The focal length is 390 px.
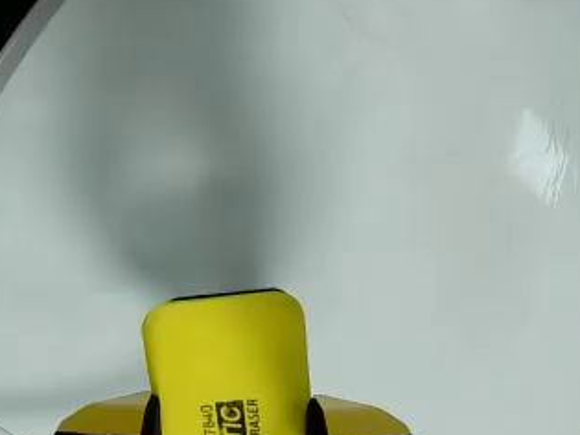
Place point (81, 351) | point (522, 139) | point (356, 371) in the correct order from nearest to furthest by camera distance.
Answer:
point (81, 351)
point (356, 371)
point (522, 139)

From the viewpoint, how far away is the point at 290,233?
0.183 metres

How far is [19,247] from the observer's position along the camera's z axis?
0.154 metres

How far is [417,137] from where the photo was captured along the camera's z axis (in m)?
0.200

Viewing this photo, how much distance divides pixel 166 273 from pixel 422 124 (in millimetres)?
154

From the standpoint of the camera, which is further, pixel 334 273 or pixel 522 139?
pixel 522 139

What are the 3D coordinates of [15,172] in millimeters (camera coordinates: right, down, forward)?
(-131, -23, 153)

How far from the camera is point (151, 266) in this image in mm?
169

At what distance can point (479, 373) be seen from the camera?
8.36 inches

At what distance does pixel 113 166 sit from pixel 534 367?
29.8 cm

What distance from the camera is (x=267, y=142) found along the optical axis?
7.13 inches

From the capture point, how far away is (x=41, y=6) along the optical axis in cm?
15.4

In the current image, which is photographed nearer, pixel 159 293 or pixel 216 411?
pixel 216 411

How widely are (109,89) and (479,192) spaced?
0.680 feet

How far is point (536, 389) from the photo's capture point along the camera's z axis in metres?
0.228

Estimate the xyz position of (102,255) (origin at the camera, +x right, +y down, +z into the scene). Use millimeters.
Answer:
(-86, 17, 164)

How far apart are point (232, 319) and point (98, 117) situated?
123mm

